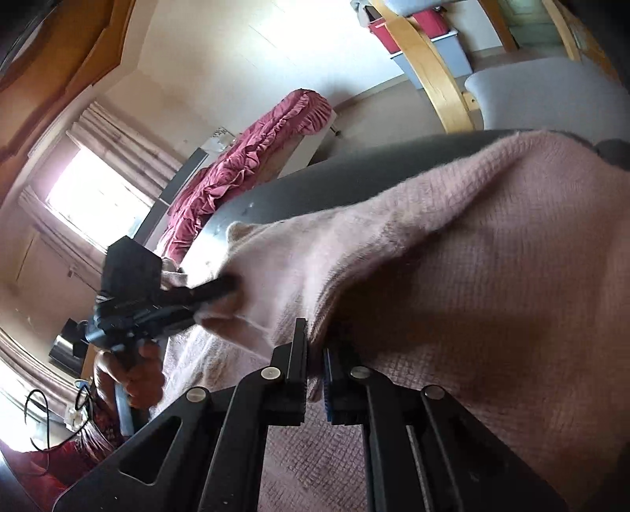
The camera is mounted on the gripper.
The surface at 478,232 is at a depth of 119 millimetres.
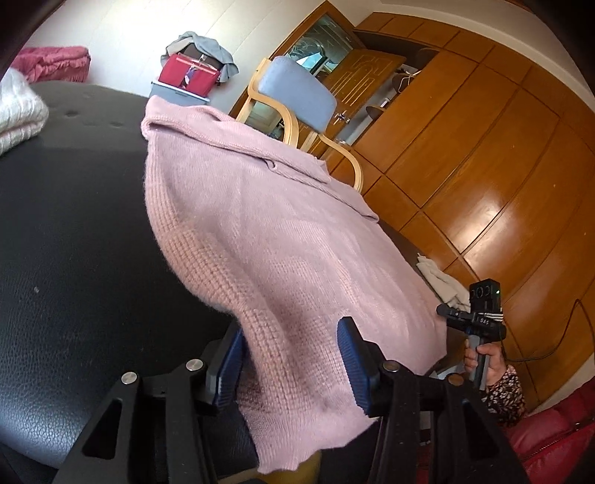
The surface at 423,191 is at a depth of 1238 millimetres.
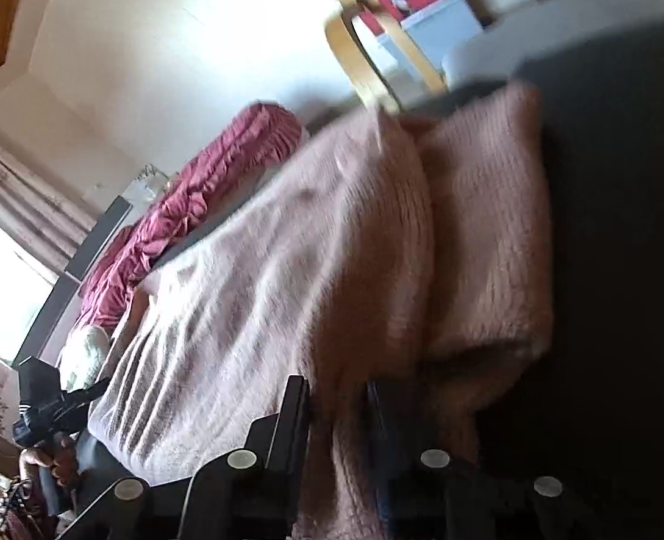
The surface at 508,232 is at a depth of 123 millimetres.
